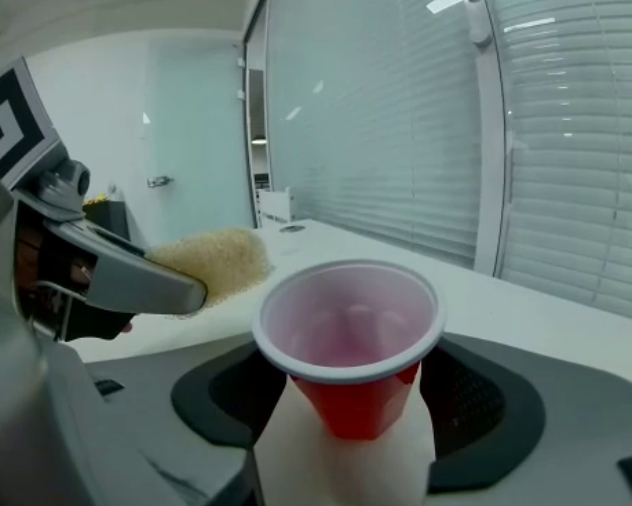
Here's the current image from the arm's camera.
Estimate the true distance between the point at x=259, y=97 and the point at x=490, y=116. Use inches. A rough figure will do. 84 in
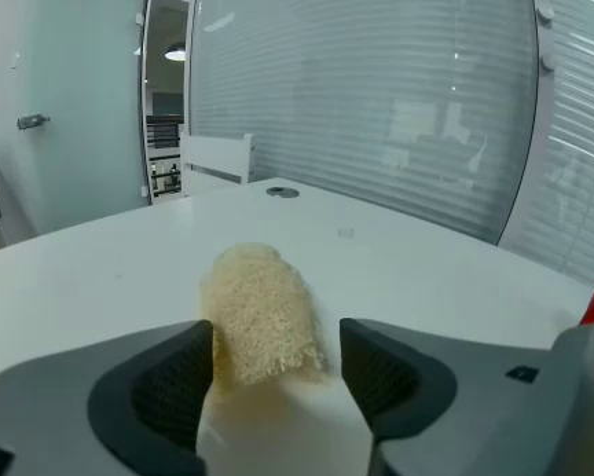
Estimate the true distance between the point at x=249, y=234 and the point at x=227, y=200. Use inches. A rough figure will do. 5 in
